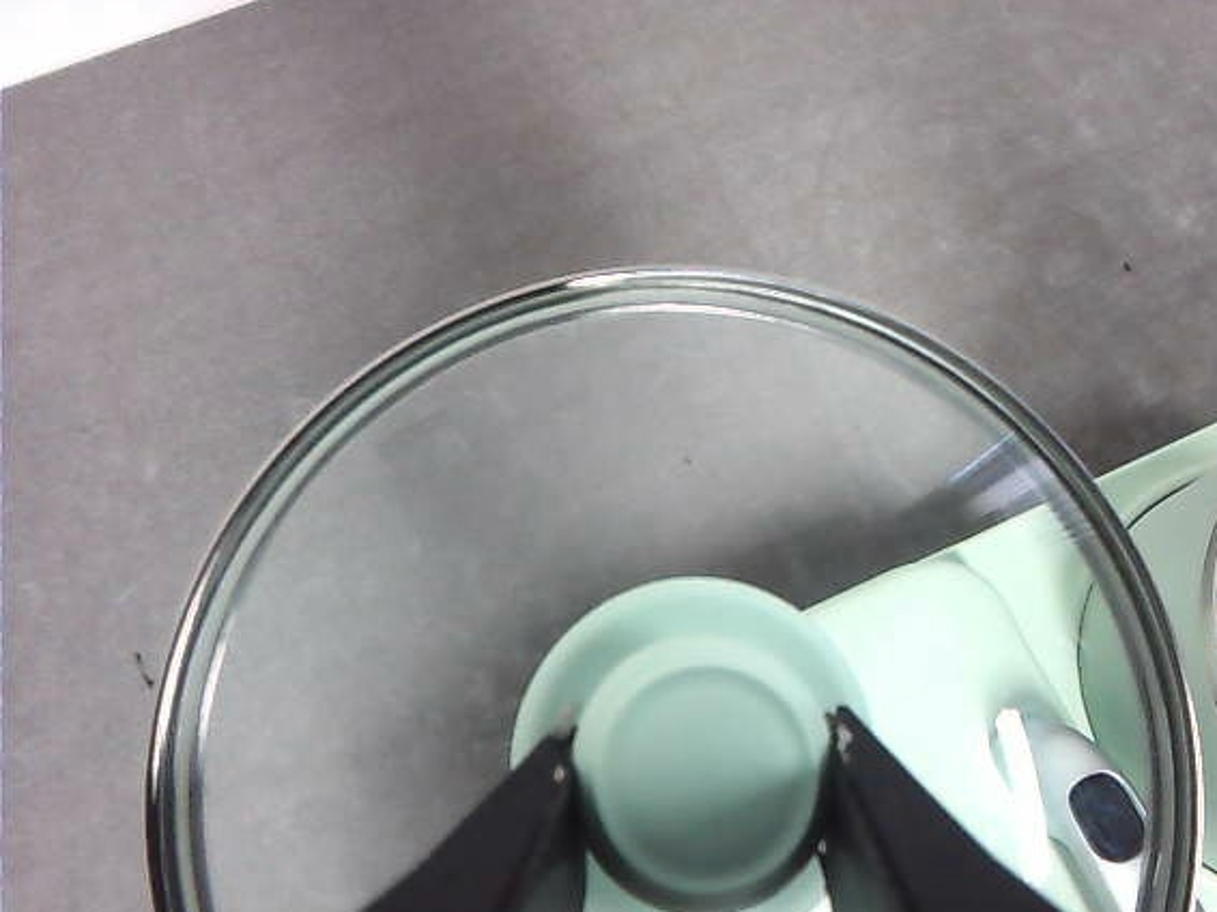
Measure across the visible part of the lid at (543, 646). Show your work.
Real size ≈ 15.2 cm
Opposite edges: (175, 646), (1168, 646)
Size in the image = 1168 - 175 = 993 px
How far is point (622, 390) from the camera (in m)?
0.416
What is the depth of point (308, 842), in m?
0.375
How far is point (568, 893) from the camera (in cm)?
10.8
